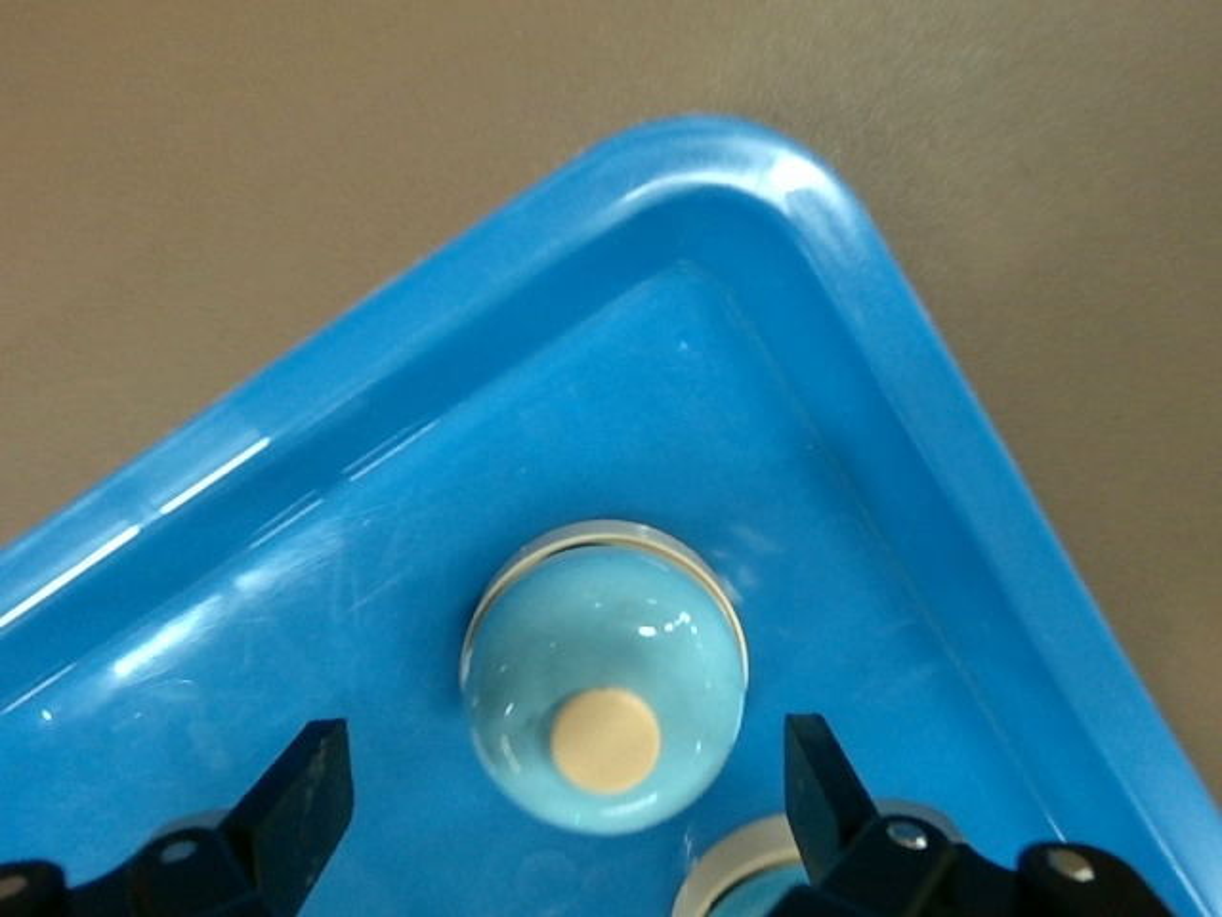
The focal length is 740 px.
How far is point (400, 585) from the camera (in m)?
0.175
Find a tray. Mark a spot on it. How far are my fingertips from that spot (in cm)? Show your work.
Where the fingertips would meet: at (566, 730), depth: about 16.4 cm
Tray: at (680, 342), depth: about 16.9 cm
Forward = object depth - fingertip depth = 16.9 - 16.4 = 0.5 cm
Right of the fingertips: about 2.6 cm
Down from the fingertips: about -8.7 cm
Total distance = sqrt(forward^2 + right^2 + down^2) = sqrt(0.5^2 + 2.6^2 + (-8.7)^2) = 9.1 cm
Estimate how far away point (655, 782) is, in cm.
14.3
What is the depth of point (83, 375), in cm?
17.2
